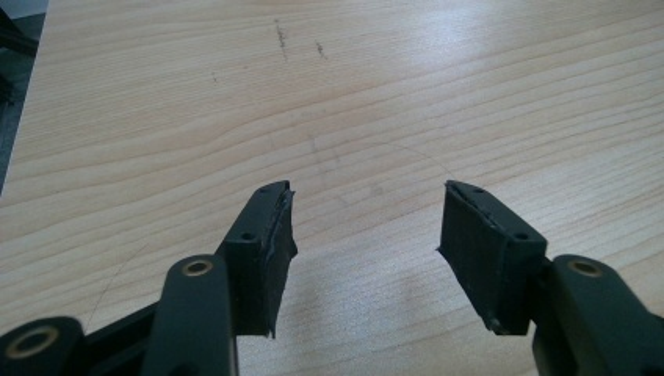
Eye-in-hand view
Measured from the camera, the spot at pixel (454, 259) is 9 centimetres away.
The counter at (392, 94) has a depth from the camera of 18 centimetres.
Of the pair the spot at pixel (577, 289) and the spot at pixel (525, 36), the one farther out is the spot at pixel (525, 36).
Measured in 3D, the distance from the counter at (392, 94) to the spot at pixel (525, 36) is 9 centimetres.
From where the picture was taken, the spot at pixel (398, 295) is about 13 centimetres away.
